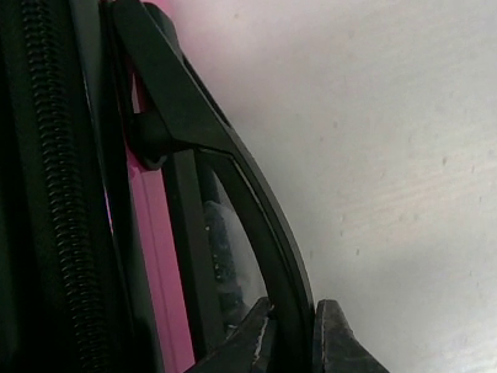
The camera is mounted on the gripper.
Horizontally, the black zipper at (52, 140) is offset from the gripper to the left.
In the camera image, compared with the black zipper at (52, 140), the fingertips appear lower.
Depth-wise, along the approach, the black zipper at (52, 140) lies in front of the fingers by 0.016 m.
